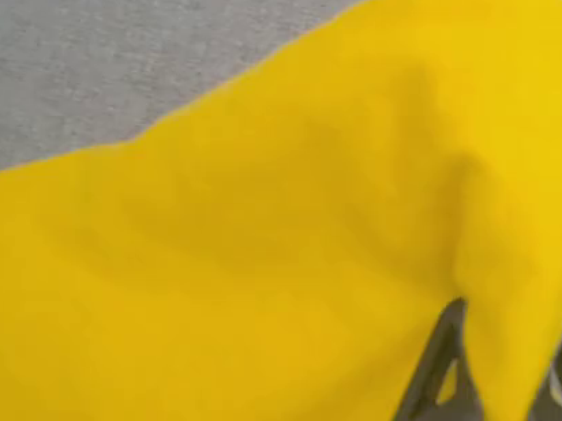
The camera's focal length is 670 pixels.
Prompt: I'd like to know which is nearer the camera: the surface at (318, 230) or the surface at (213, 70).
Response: surface at (318, 230)

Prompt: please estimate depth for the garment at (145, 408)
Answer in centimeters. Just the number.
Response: 12.5

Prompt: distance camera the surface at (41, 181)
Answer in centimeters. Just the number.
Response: 14.5

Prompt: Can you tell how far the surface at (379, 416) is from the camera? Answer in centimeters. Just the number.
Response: 11.0

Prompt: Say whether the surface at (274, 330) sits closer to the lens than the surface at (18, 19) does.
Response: Yes.

